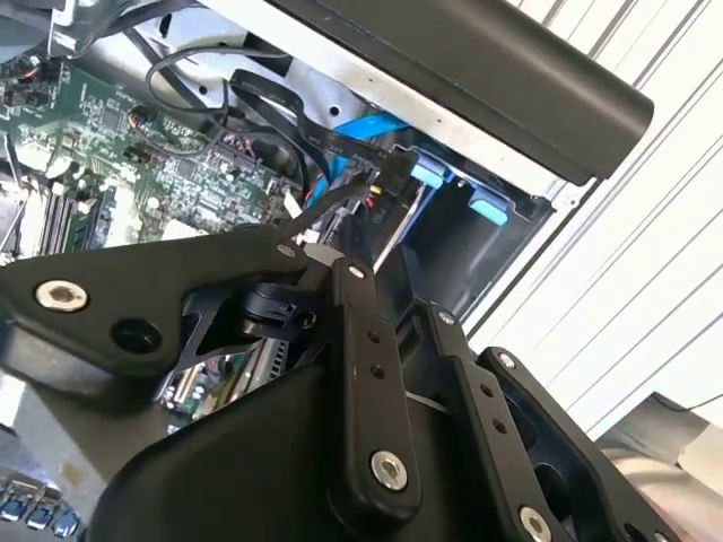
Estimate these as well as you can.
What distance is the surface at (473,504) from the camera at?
72mm
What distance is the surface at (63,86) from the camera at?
314mm
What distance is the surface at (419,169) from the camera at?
180mm
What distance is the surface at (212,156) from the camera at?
329mm
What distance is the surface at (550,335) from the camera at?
397mm
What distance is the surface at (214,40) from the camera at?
219mm
